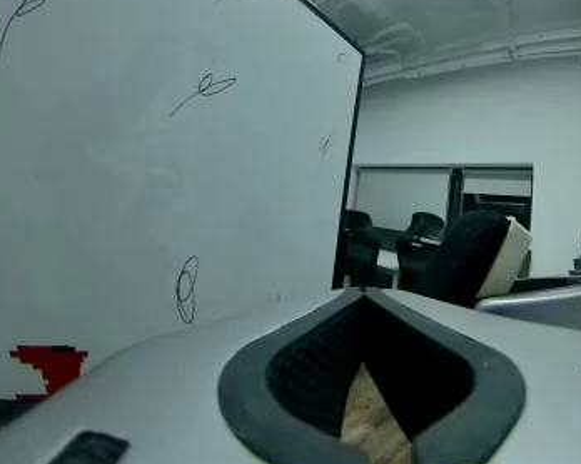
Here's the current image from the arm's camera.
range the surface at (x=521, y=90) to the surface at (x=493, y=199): 117 centimetres
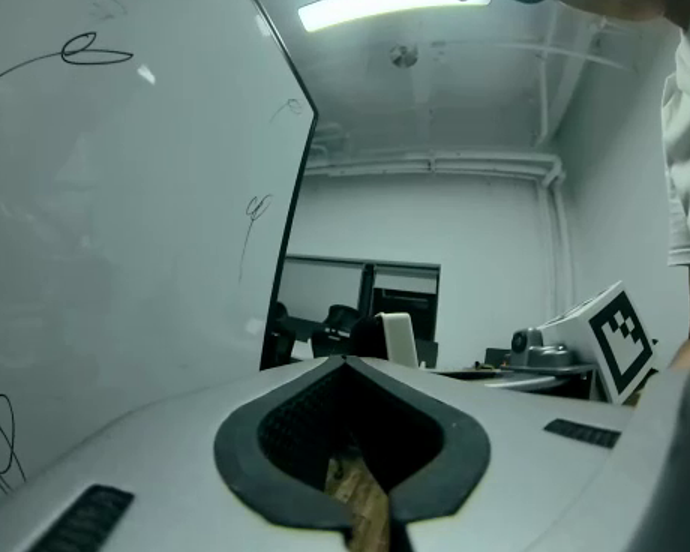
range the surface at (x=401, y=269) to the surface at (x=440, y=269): 45 centimetres
